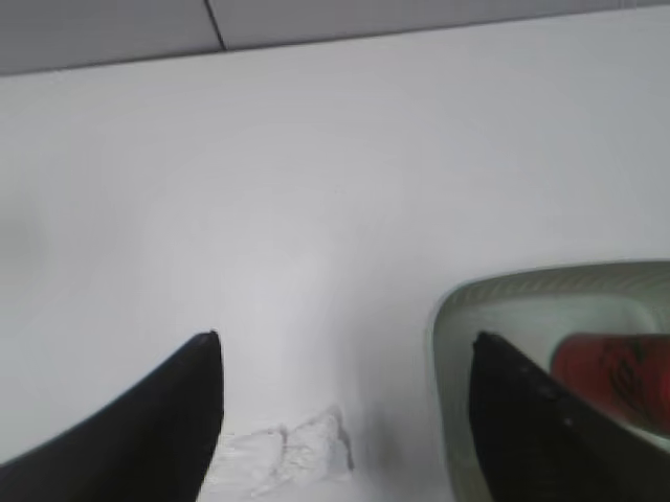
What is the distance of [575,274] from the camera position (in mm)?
389

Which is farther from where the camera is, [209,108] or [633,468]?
[209,108]

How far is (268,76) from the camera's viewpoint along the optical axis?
422 millimetres

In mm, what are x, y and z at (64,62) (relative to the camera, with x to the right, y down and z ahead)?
(-220, -140, 416)

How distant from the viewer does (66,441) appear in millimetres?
75

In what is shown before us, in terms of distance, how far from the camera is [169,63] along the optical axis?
423 millimetres

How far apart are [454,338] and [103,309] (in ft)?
0.871

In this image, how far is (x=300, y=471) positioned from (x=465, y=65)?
338 millimetres

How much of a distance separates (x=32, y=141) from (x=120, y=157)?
0.070m

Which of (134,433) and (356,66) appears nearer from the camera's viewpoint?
(134,433)

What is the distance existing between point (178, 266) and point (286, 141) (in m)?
0.129

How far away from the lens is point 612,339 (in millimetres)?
347

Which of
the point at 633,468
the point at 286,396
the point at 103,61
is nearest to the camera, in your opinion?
the point at 633,468

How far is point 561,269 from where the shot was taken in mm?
379

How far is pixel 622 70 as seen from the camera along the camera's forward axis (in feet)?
1.423

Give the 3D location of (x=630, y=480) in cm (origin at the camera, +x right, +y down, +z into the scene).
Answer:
(3.7, 3.1, 6.5)

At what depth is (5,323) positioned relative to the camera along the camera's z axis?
0.386m
